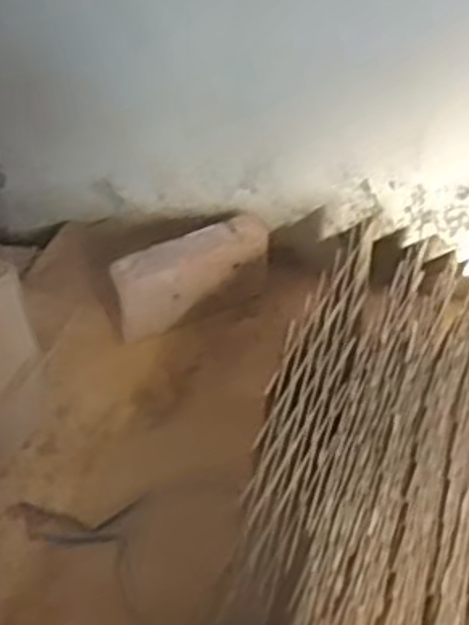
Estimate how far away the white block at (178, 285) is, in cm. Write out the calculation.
Edges: (117, 302), (267, 249)
Physical size ≈ 23.4 cm
Size in the image = √((267 - 117)² + (302 - 249)²) = 159 px
Focal length ≈ 900 px
Depth = focal length × physical size / size in the image = 900 × 23.4 / 159 = 132.5 cm
